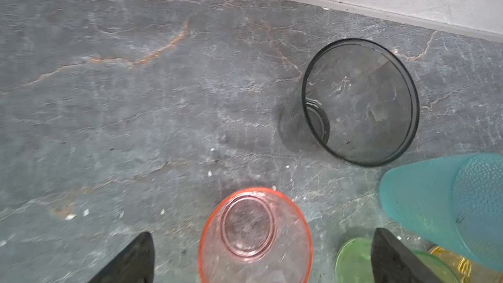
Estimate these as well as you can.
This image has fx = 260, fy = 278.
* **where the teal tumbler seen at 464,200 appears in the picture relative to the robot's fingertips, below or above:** above
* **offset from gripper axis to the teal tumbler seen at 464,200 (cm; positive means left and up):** -15.1, -5.9
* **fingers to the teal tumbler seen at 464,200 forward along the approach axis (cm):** 7.9
